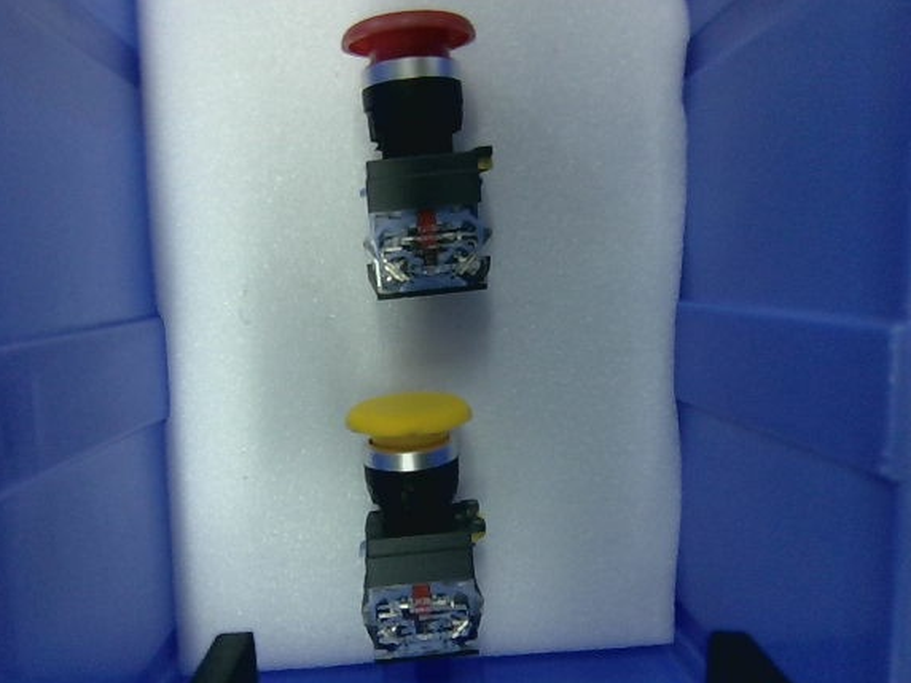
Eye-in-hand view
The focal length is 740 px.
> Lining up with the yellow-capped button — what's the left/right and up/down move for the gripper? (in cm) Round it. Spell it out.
left two centimetres and up four centimetres
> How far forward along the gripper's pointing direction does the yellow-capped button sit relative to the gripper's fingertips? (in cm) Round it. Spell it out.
seven centimetres
